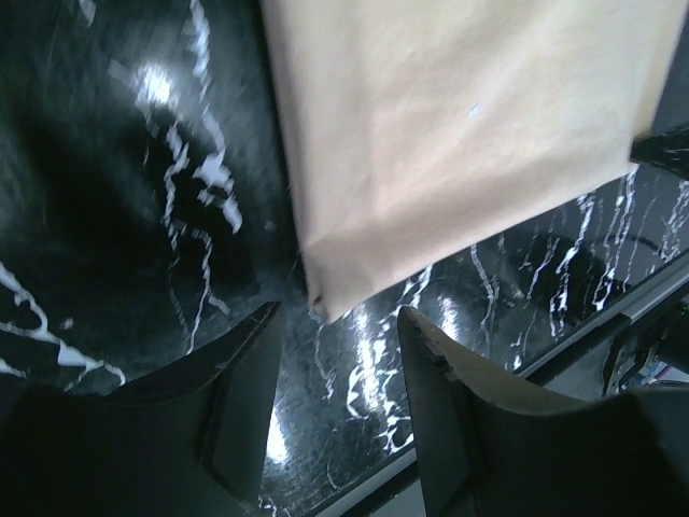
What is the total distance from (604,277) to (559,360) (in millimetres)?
80

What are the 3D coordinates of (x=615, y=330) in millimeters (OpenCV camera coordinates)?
(250, 63, 386)

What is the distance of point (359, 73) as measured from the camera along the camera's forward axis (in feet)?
0.442

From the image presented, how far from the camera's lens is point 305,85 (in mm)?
125

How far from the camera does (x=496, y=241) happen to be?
23.1cm

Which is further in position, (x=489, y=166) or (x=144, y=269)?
(x=489, y=166)

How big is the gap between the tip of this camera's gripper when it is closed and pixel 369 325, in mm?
53

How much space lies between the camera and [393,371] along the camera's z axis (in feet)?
0.733

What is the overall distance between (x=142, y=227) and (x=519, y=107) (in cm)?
15.9

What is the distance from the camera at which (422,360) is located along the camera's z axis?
0.105m

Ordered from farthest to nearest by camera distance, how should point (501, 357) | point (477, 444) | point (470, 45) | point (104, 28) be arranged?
point (501, 357) > point (470, 45) > point (104, 28) > point (477, 444)

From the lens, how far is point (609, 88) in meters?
0.215

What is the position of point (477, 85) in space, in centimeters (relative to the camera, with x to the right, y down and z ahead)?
(5.2, -7.0, 16.6)

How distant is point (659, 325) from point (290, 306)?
0.423 m

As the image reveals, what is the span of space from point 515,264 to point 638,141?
104 mm

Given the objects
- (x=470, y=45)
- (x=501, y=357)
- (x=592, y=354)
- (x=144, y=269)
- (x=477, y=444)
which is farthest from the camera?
(x=592, y=354)

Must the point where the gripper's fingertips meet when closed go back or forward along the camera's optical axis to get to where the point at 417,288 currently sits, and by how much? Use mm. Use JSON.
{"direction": "forward", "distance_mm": 59}

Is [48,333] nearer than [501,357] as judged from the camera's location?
Yes

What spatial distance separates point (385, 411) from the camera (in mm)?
234

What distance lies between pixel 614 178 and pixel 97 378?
0.286 metres

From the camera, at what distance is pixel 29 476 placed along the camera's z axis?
0.119 feet

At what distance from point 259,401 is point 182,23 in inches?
4.08

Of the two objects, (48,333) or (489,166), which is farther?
(489,166)

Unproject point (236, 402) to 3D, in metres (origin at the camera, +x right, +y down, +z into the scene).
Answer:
(-0.023, 0.029, 0.087)

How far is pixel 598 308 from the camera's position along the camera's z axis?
0.347 m

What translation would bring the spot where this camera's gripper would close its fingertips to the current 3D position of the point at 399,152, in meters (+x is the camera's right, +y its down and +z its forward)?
(0.022, -0.060, 0.007)

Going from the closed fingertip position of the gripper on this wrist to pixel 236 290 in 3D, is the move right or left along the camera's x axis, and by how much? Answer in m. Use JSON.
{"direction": "left", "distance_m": 0.038}
